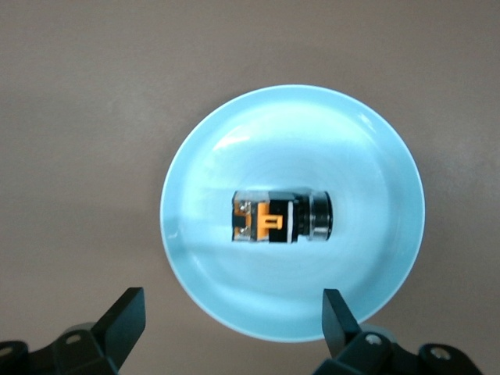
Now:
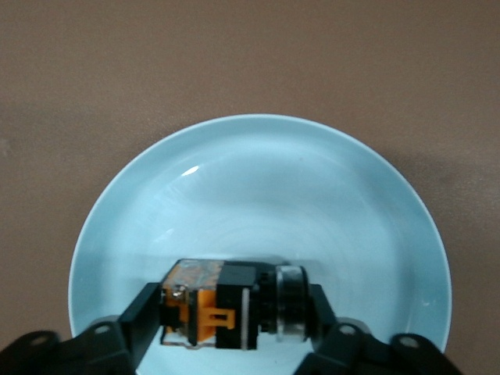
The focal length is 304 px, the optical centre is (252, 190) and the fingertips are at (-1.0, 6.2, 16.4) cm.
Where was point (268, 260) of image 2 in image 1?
[299, 190]
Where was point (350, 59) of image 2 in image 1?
[361, 46]
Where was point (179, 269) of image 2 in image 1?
[239, 195]
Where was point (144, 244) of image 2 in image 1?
[209, 178]
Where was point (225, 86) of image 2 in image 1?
[270, 64]
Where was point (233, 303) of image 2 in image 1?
[282, 211]
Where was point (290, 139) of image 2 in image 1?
[316, 103]
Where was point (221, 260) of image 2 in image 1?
[265, 191]
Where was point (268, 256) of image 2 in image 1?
[299, 187]
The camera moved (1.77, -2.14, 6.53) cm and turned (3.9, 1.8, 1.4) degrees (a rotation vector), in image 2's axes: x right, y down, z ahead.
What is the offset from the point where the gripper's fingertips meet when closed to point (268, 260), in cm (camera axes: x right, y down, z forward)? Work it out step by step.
Match in image 1: (299, 190)
Lens distortion: small
Without the rotation = (299, 190) rotated by (-3.9, -1.8, -1.4) degrees = (290, 210)
Parallax in y = 210 − 260 = -50 px
Pixels from centre = 210 − 190 = 20 px
Depth = (focal length × move down − pixels from centre × move ahead) ÷ parallax = (304 × (-2.14) − 20 × 6.53) ÷ (-50) = (-650.56 − 130.6) ÷ (-50) = -781.16 ÷ (-50) = 15.6 cm
Right of the camera = (x − centre x) × depth ÷ focal length = (268 − 252) × 15.6 ÷ 304 = 0.8 cm
Down from the camera = (y − centre y) × depth ÷ focal length = (260 − 190) × 15.6 ÷ 304 = 3.6 cm
From the fingertips = (right, down, depth) − fingertips = (0.8, 3.6, 15.6) − (-1.0, 6.2, 16.4) = (1.8, -2.6, -0.8) cm
Would closing now pinch that exact spot? no
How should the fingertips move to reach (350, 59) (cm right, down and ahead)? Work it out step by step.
Match in image 1: (361, 46)
Lens distortion: small, but there's too little parallax to triangulate reliably
Depth by eye ≈ 15.4 cm
Right of the camera = (x − centre x) × depth ÷ focal length = (350 − 252) × 15.4 ÷ 304 = 5.0 cm
Down from the camera = (y − centre y) × depth ÷ focal length = (59 − 190) × 15.4 ÷ 304 = -6.6 cm
From the fingertips = (right, down, depth) − fingertips = (5.0, -6.6, 15.4) − (-1.0, 6.2, 16.4) = (6.0, -12.8, -1.0) cm
Would closing now pinch that exact spot? no
